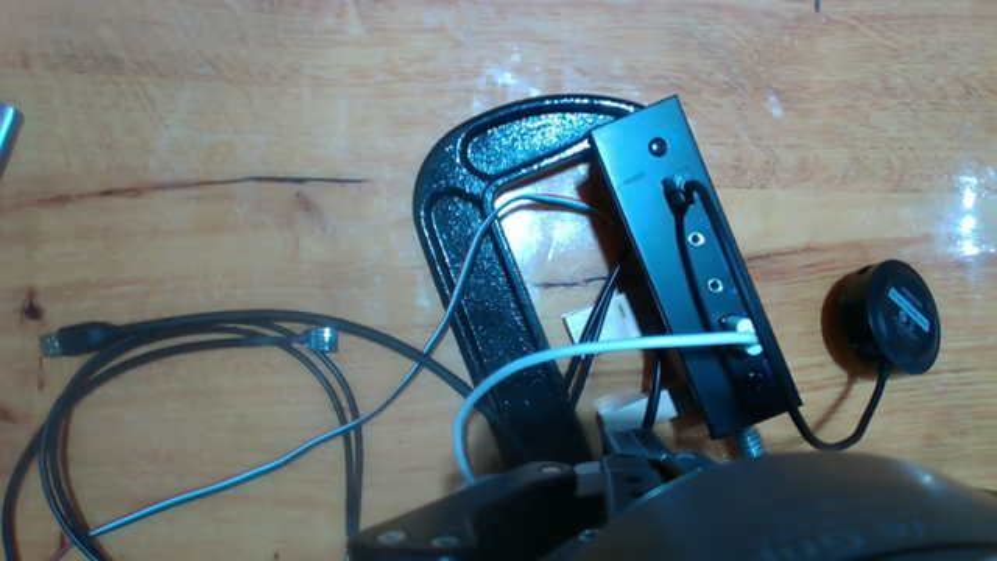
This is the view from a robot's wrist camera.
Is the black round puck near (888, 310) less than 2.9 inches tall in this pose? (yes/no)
Yes.
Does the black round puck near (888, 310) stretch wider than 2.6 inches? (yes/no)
No.
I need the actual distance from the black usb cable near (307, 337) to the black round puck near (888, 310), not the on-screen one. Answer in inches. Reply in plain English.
They're about 12.0 inches apart.
